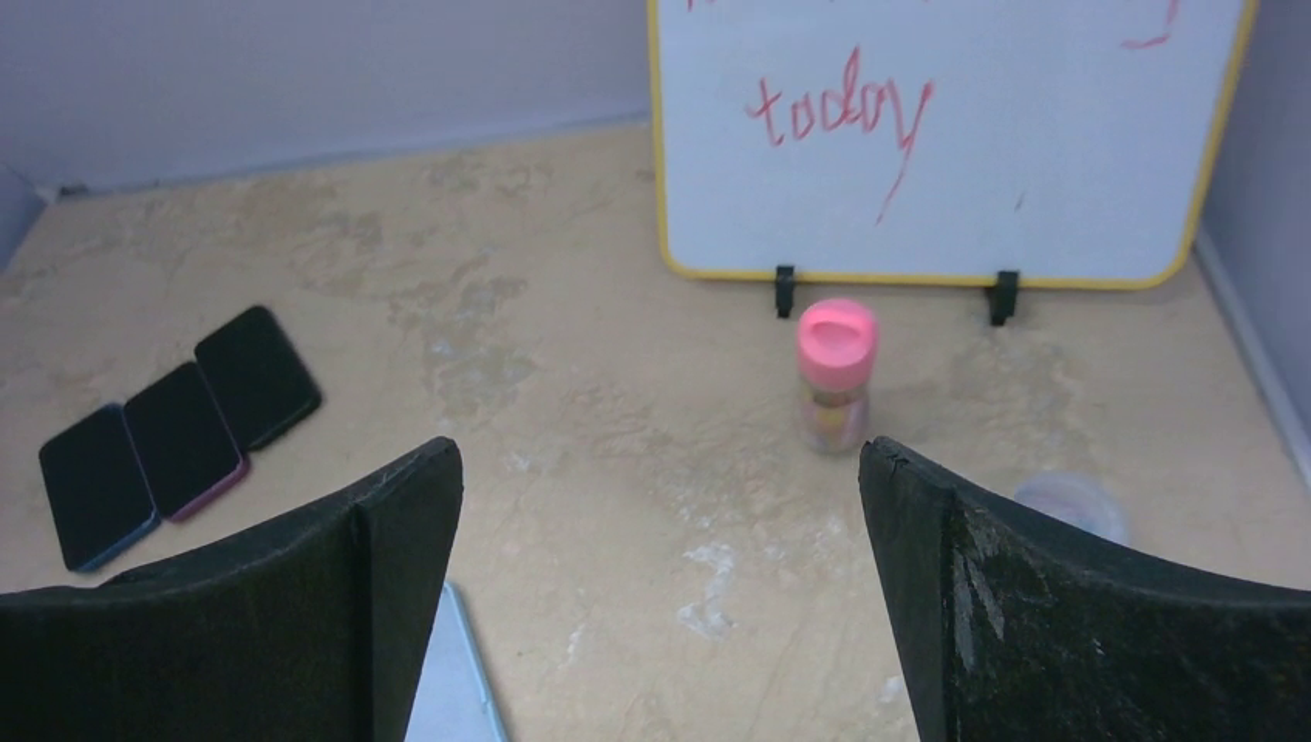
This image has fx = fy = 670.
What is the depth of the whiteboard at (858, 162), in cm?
42.0
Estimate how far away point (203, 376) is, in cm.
56.8
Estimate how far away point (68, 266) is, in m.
0.687
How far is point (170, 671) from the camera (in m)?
0.062
